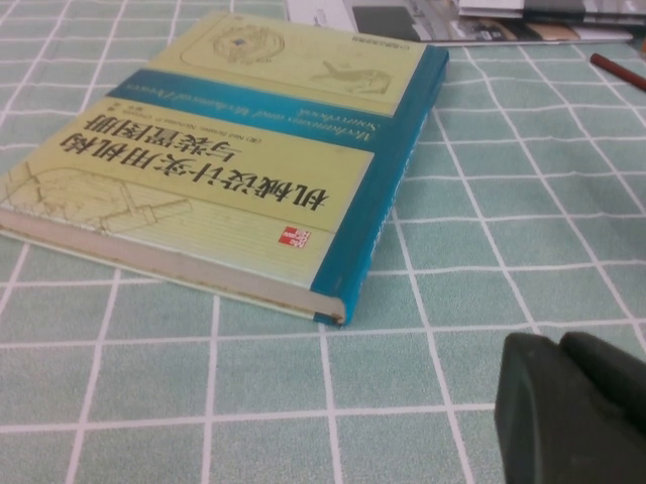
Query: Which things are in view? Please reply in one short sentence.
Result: In view are a hardcover book, some printed materials, a thin reddish-brown stick-like object, a grid-patterned surface and part of a black gripper.
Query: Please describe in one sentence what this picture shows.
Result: A hardcover book with a yellow and blue cover bearing Chinese text lies on a green surface with a white grid pattern, with other printed items behind it and part of a black gripper in the lower right corner.
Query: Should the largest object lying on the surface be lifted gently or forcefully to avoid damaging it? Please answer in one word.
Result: Gently.
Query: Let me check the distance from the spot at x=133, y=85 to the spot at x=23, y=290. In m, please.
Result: 0.166
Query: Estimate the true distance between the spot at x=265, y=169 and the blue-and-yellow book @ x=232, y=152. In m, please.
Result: 0.025
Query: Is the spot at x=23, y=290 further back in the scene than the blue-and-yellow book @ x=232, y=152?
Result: no
